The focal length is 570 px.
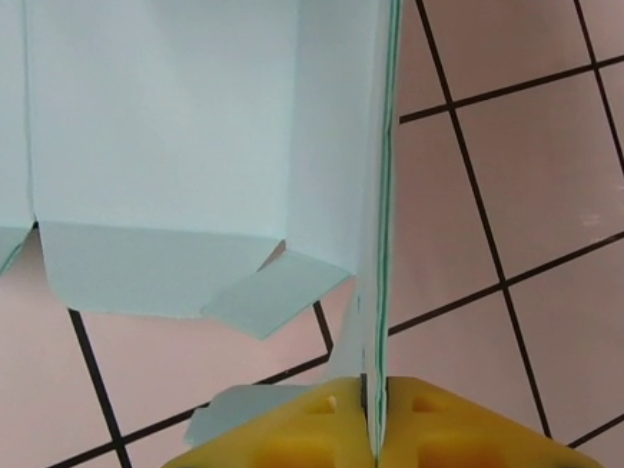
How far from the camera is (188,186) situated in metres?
0.248

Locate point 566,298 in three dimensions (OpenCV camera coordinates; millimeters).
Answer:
(142, 36, 307)

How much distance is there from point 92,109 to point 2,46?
41 mm

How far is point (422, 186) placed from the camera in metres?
0.287

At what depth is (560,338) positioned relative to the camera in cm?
30.6

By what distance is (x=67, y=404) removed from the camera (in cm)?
24.9

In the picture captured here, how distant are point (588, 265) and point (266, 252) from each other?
0.608ft

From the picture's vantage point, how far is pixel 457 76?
291 millimetres

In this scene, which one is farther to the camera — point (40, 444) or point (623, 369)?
point (623, 369)

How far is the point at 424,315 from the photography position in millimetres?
287

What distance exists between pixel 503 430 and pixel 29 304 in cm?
22.4

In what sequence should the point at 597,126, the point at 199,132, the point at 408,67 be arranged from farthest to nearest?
the point at 597,126 → the point at 408,67 → the point at 199,132

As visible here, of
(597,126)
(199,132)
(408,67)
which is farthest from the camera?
(597,126)

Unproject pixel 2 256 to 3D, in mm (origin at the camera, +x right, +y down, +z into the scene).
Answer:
(-121, 9, 233)

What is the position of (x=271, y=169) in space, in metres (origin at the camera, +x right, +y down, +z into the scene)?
(-0.018, -0.029, 0.256)

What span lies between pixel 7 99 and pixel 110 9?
5.5cm

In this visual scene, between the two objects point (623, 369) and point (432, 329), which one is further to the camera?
point (623, 369)

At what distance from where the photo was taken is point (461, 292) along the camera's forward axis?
0.957 feet

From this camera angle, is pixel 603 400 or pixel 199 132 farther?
pixel 603 400

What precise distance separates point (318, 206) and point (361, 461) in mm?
193

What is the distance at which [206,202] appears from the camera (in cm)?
25.1

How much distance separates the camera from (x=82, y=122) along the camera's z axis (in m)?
0.237

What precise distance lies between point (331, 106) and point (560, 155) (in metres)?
0.145
